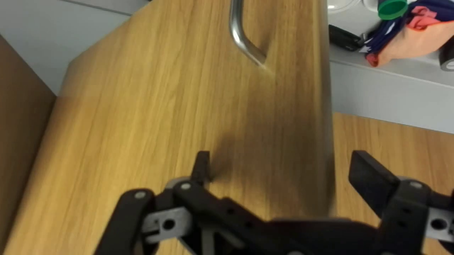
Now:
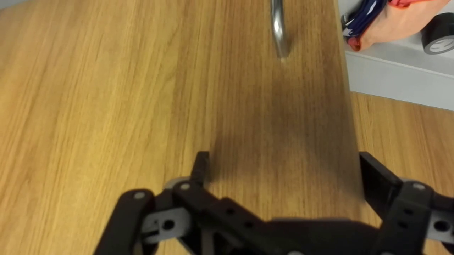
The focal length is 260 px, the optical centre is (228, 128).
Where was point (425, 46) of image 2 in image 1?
[441, 63]
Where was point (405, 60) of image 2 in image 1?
[422, 75]
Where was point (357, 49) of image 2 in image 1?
[375, 64]
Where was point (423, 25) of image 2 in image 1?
[440, 45]
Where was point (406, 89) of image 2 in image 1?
[422, 103]
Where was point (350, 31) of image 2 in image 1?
[369, 48]
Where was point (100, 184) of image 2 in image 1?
hidden
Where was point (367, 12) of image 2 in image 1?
[385, 33]
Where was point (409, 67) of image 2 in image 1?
[425, 82]
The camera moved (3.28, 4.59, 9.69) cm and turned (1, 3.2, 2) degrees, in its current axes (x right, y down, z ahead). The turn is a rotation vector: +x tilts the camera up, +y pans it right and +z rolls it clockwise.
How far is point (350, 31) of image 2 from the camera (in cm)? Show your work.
Same point in image 1: (369, 48)
Lens distortion: small
Corrected for the turn = (369, 48) rotated by (-1, -3.2, -2) degrees = (347, 51)
Parallax in y = 51 - 31 = 20 px
Pixels from centre = 51 - 128 = -77 px
Depth = (focal length * move down - pixels from centre * move ahead) / parallax = (260 * 4.59 - (-77) * 9.69) / 20 = (1193.4 - (-746.13)) / 20 = 1939.53 / 20 = 97.0 cm
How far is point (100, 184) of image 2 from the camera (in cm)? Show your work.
Same point in image 1: hidden, so can't triangulate
Depth by eye ≈ 15.9 cm
